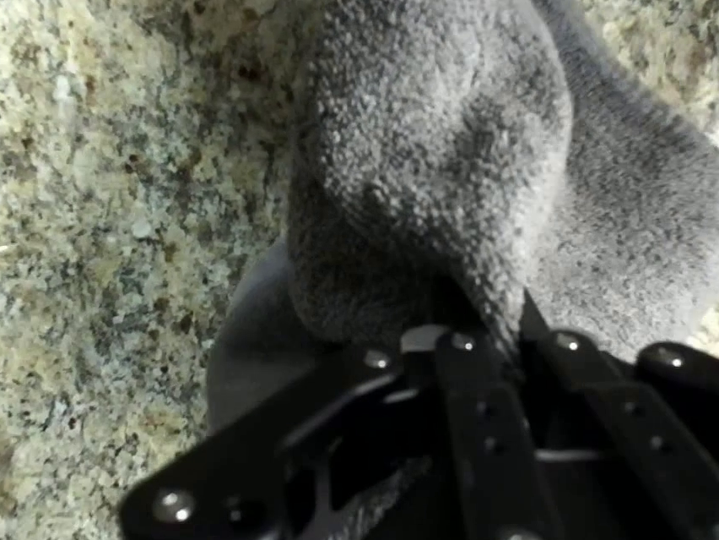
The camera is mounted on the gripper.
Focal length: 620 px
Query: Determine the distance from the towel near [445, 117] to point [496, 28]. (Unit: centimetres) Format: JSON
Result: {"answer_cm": 2.8}
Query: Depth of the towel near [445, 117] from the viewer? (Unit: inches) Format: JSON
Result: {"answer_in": 6.1}
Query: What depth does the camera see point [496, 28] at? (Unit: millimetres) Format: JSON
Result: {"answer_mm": 160}
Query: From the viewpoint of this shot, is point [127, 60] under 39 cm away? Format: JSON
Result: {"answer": true}
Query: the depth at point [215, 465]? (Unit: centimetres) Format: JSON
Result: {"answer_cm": 9.3}
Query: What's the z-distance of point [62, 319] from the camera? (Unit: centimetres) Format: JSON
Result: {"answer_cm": 32.5}
